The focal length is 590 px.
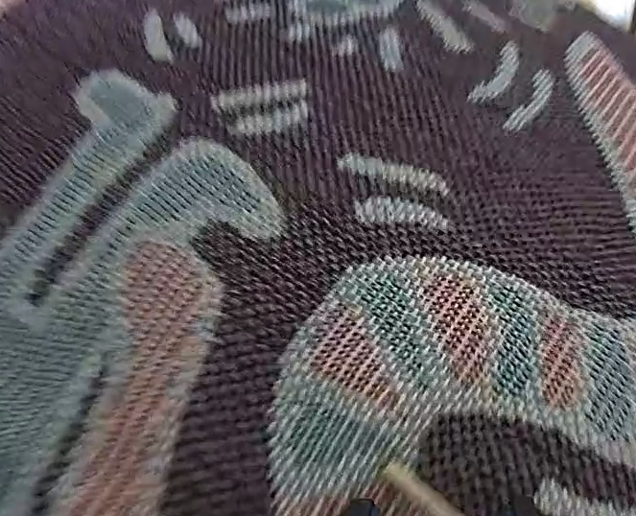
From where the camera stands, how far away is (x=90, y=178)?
16.8 centimetres

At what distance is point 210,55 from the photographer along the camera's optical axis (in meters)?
0.201

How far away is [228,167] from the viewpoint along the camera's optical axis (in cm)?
17.1

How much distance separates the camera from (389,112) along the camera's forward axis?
18.8 centimetres

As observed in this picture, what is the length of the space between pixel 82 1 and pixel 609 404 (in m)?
0.246

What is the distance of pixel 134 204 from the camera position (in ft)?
0.531

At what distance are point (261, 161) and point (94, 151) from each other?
0.175ft

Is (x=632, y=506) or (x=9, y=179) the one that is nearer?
(x=632, y=506)

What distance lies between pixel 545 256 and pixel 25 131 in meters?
0.170

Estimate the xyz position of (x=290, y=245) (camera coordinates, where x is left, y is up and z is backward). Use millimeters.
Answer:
(7, 3, -157)

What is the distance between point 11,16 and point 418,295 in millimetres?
210

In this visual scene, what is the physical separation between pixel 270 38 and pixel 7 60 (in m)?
0.104

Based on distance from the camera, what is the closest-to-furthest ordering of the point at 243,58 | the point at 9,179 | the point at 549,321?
1. the point at 549,321
2. the point at 9,179
3. the point at 243,58

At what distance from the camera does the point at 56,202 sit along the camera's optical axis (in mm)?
163

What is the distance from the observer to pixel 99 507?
117mm

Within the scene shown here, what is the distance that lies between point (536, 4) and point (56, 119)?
20.3 cm

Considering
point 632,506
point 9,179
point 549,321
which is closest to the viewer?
point 632,506

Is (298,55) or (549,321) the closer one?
(549,321)

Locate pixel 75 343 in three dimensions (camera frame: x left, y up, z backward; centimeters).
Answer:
(6.1, -1.9, -13.8)

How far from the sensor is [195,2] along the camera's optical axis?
0.722 feet

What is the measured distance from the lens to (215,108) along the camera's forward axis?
0.185 metres

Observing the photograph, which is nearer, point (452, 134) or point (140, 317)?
point (140, 317)

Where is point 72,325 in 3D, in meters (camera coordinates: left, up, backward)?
(0.063, -0.014, -0.141)
